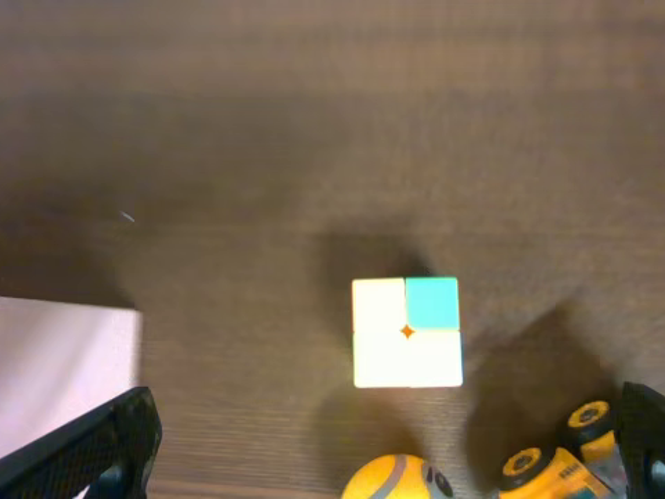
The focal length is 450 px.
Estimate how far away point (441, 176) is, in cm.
27.4
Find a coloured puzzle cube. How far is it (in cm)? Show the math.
Position in the image: (408, 331)
Edge pixels: (406, 279), (408, 385)
Size in pixels = √((408 − 406)² + (385 − 279)²) = 106 px
Physical size ≈ 4.9 cm
Depth = focal length × physical size ÷ size in pixels = 450 × 4.9 ÷ 106 = 20.8 cm
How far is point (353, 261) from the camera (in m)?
0.266
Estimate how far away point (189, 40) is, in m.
0.299
